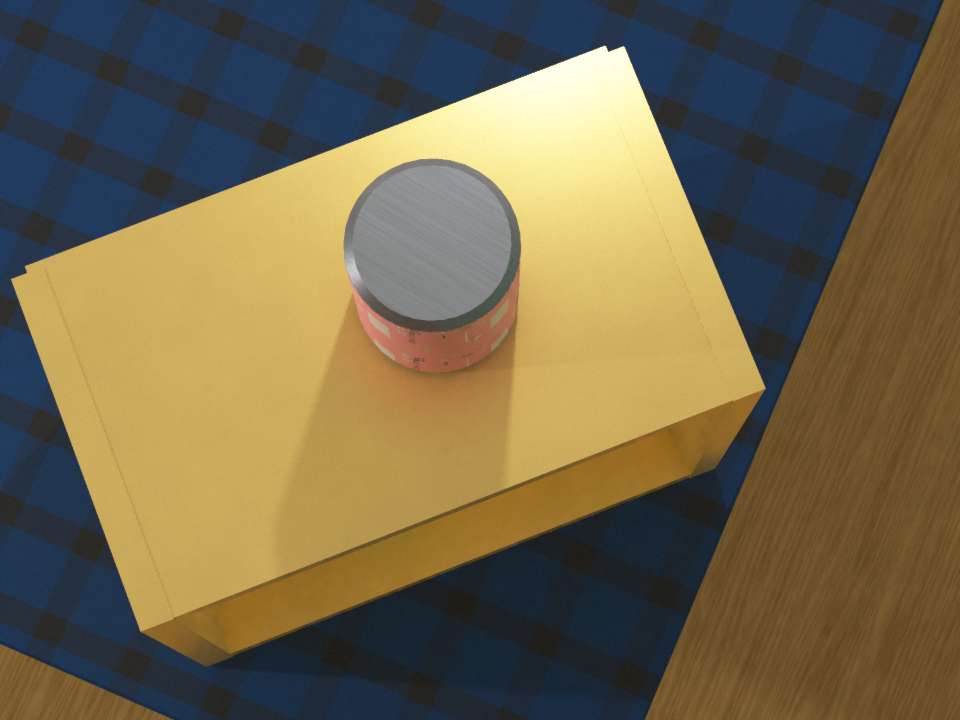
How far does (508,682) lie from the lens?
1459 millimetres

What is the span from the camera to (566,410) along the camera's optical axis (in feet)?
3.950

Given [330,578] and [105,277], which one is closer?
[105,277]

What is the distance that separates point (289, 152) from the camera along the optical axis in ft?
4.957

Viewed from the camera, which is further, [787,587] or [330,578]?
[787,587]

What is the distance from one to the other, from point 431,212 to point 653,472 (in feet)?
1.292

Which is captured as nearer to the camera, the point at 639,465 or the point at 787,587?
the point at 639,465

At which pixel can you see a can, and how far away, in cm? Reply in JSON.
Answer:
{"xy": [434, 264], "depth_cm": 110.3}

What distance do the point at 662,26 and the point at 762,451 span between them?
86.2 centimetres

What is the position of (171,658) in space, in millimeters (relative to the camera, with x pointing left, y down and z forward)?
(169, 164, 1462)

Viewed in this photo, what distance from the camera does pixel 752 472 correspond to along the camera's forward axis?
2.325 meters

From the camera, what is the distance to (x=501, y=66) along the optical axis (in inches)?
59.79

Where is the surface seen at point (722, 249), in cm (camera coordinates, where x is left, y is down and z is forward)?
(-13.7, -6.2, 150.0)

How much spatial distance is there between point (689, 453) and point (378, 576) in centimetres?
18.3

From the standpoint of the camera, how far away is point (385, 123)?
1.513 m

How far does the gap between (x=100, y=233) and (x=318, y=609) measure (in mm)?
248

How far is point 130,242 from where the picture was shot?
3.997ft

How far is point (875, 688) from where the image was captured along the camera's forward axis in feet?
7.523
